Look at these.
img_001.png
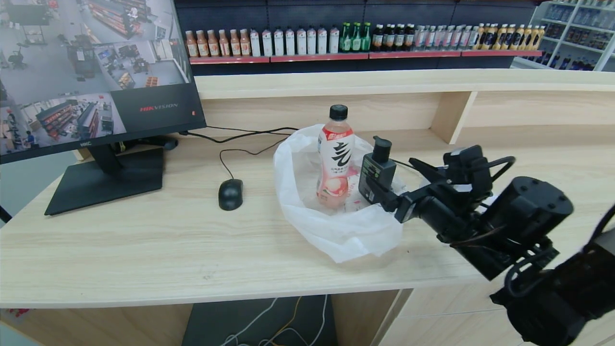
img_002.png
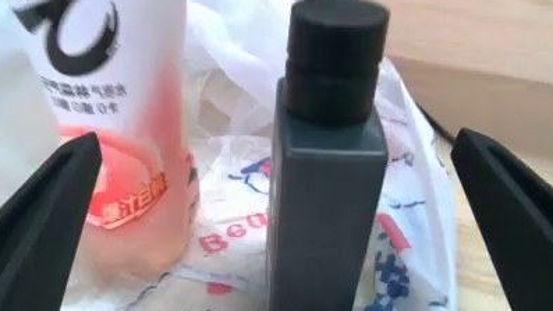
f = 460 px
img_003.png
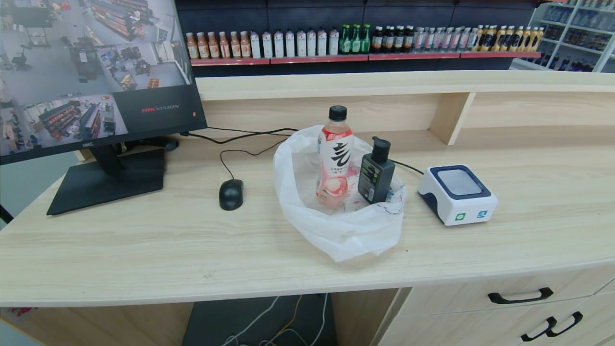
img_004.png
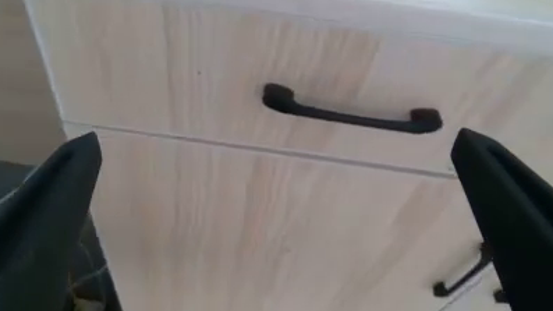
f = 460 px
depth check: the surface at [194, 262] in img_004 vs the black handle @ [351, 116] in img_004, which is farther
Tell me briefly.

The surface at [194, 262] in img_004.

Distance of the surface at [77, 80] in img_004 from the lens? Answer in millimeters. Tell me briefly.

333 mm, roughly.

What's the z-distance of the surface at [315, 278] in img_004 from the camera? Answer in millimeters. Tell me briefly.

I'd estimate 637 mm.

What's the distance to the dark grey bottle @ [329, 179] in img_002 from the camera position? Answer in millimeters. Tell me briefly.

Estimated at 140 mm.

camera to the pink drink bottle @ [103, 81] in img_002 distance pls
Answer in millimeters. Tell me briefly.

The camera is 148 mm from the pink drink bottle @ [103, 81] in img_002.

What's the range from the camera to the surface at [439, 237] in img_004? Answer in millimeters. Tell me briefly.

525 mm from the camera.

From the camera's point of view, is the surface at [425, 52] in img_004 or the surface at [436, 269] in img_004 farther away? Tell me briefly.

The surface at [436, 269] in img_004, I'd say.

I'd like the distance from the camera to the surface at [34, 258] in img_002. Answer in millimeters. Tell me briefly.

Somewhere near 79 mm.

